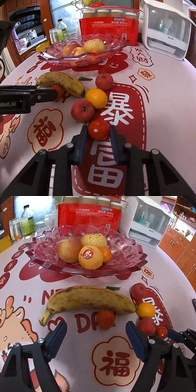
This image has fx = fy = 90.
**Question:** Tell me the distance from the viewpoint to the apple at (68, 250). No need to be exact. Use a full sentence.
**Answer:** The camera sees the apple at (68, 250) at a depth of 174 mm.

**Question:** What's the depth of the rough yellow melon-like fruit at (94, 239) in this frame? No need to be exact. Use a full sentence.
**Answer:** The rough yellow melon-like fruit at (94, 239) has a depth from the camera of 206 mm.

**Question:** which one closer to camera, the small tangerine at (107, 254) or the spot at pixel (48, 342)? Use a full sentence.
**Answer:** In the depth comparison of the small tangerine at (107, 254) and the spot at pixel (48, 342), the closer one is the spot at pixel (48, 342).

**Question:** In this picture, how far from the camera is the small red fruit at (105, 319)? No need to be exact. Use a full sentence.
**Answer:** Along the camera's viewing axis, the small red fruit at (105, 319) is 127 mm out.

**Question:** Please determine how far apart the small tangerine at (107, 254) and the apple at (68, 250) are. No need to be exact. Use a full sentence.
**Answer:** Going straight from the small tangerine at (107, 254) to the apple at (68, 250) covers 90 mm.

**Question:** which one is more distant the banana at (89, 300) or the spot at pixel (34, 288)
Use a full sentence.
**Answer:** Checking the banana at (89, 300) against the spot at pixel (34, 288), the farther from the camera turns out to be the spot at pixel (34, 288).

